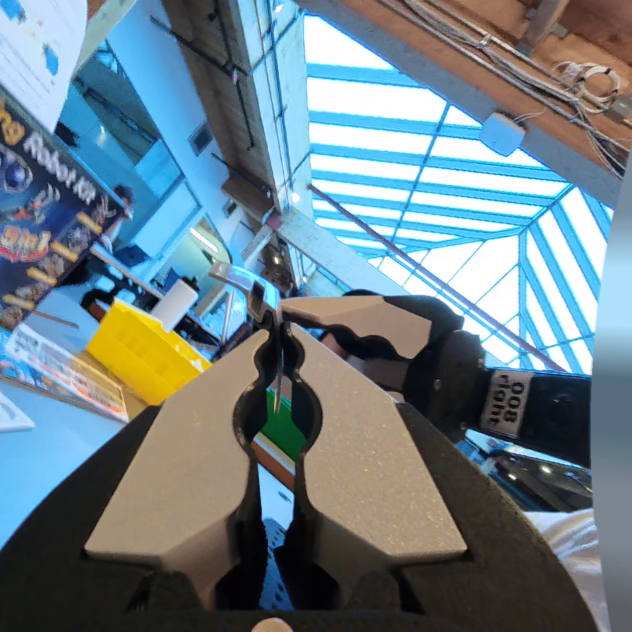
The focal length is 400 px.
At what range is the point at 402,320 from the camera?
0.218 meters

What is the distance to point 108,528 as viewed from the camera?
62 mm

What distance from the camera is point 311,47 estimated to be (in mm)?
5439

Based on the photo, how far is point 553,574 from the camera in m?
0.060

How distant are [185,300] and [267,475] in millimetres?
557

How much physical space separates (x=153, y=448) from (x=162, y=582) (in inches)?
1.18

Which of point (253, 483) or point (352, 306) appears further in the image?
point (352, 306)

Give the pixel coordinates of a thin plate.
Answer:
(278, 378)

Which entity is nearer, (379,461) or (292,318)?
(379,461)

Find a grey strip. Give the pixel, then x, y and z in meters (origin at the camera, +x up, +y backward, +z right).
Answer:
[243,282], at (0.010, -0.139, -0.025)

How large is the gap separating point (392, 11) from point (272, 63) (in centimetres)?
251.4

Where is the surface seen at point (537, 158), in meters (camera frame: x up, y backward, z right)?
(0.931, -2.713, 1.333)

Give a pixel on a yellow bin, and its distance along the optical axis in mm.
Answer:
[137,352], 655 mm

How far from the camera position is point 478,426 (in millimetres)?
255

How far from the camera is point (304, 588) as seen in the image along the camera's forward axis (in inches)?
14.49

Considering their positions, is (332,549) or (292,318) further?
(292,318)

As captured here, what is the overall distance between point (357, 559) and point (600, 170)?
9.952ft

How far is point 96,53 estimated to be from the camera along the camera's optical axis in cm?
455.5

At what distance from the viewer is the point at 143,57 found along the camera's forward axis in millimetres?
4943

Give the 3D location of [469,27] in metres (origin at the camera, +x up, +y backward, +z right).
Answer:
(1.671, -2.696, 0.885)
